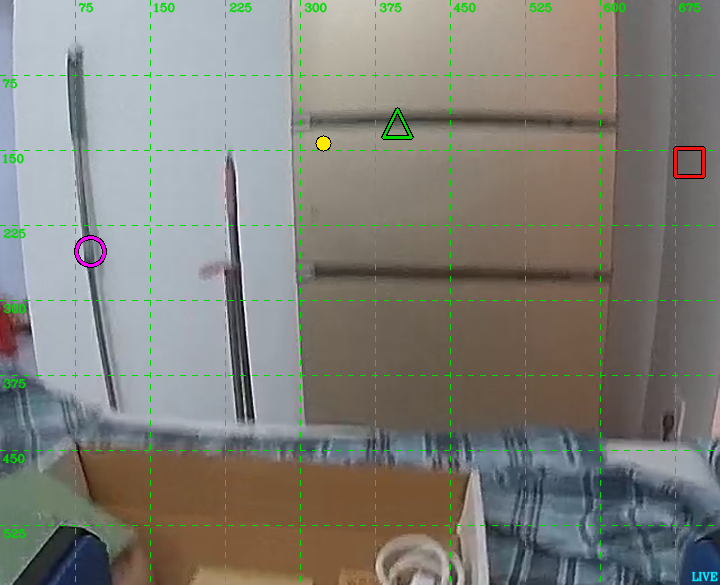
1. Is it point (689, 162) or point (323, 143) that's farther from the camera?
point (689, 162)
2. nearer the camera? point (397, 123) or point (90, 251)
point (397, 123)
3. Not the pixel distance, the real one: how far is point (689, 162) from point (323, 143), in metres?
0.81 metres
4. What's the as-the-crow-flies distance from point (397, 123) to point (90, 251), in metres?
1.04 metres
